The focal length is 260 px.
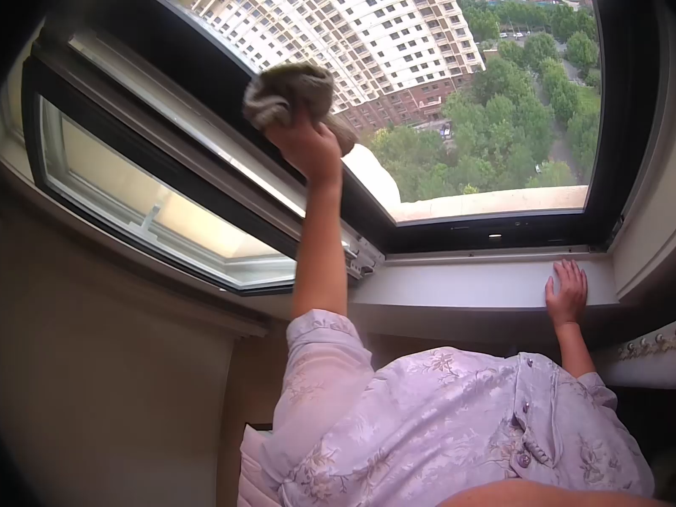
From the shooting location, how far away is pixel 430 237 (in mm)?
587

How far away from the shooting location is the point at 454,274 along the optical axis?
0.55 meters

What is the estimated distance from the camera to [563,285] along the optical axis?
364 millimetres

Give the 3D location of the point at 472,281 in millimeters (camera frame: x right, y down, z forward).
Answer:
(296, 60, 521)

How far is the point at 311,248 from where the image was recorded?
1.211ft

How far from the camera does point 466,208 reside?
643 millimetres

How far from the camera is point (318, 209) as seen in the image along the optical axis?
36.4 cm

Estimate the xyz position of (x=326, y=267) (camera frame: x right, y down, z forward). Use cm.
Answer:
(-1.6, 2.0, 37.0)

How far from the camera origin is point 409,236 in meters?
0.60

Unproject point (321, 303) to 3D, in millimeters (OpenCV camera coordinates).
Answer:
(-23, 70, 363)

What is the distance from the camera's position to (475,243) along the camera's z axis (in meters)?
0.54

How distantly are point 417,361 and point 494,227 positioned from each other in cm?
39.6

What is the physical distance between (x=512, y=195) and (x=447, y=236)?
25.1cm

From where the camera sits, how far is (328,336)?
12.35 inches
